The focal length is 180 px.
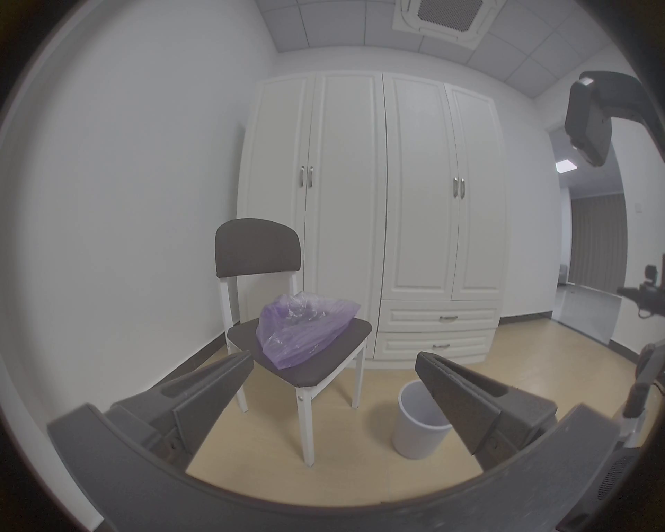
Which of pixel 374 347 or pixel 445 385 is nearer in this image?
pixel 445 385

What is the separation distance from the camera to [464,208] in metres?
0.786

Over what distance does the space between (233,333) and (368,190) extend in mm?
821

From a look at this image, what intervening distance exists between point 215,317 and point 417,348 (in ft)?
4.148

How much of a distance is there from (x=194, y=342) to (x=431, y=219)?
1.444 metres

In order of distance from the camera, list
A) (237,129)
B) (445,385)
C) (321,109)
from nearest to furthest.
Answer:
(445,385), (321,109), (237,129)

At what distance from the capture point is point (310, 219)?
0.866 m

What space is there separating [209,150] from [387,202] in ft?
3.390

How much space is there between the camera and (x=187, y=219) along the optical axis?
2.484 ft

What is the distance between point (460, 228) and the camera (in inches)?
31.66

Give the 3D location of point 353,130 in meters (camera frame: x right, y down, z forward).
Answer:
(0.110, -0.703, 0.786)

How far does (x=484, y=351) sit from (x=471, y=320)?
1.000ft

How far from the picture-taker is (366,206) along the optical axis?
0.835 metres

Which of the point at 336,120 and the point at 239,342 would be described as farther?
the point at 336,120

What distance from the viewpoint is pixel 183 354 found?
729 mm

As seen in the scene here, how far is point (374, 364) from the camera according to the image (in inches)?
37.51

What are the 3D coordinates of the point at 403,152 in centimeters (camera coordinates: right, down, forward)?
(36.2, -57.8, 77.9)

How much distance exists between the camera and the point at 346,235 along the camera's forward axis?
862mm

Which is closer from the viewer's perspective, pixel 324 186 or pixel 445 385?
pixel 445 385

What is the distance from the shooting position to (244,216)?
0.894 metres

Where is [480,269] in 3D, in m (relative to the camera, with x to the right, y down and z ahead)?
(0.819, 0.015, 0.819)

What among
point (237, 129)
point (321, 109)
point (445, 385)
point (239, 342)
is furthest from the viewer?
point (237, 129)

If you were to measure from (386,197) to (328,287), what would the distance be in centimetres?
53.2
